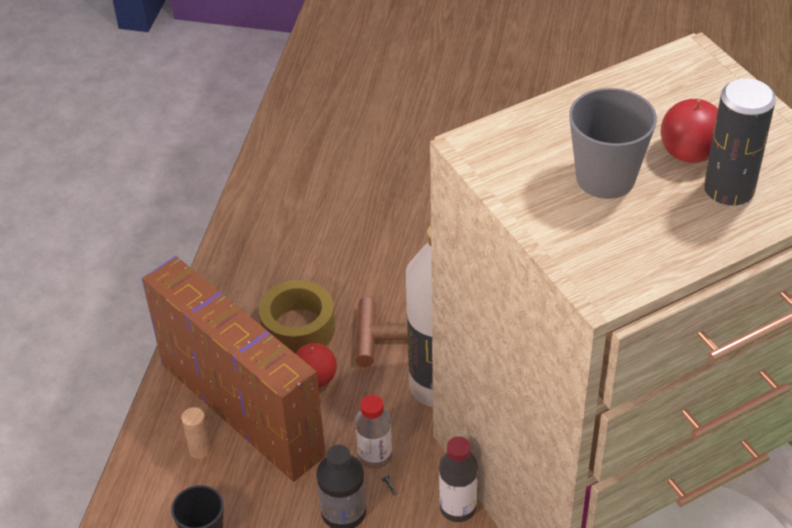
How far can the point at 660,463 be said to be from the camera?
159.2 cm

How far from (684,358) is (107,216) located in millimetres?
2017

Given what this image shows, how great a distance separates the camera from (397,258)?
85.57 inches

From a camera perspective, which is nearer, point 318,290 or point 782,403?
point 782,403

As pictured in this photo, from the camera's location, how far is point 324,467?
5.851 ft

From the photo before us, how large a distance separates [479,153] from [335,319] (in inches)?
24.76

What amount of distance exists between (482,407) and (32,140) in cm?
200.8

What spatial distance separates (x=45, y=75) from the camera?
3.571 metres

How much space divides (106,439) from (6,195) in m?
0.779

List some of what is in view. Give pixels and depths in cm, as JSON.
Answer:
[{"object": "cylinder", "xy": [196, 432], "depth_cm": 188.4}]

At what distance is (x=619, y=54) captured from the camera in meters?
2.499

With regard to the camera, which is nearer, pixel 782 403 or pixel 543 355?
pixel 543 355

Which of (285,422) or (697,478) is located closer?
(697,478)

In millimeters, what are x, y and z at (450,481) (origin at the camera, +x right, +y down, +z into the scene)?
(69, 276, 1782)

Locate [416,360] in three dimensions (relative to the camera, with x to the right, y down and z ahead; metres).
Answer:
(0.028, 0.133, 1.922)

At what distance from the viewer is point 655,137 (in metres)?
1.535

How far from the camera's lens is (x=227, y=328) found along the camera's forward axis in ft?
6.029

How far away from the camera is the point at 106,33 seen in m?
3.682
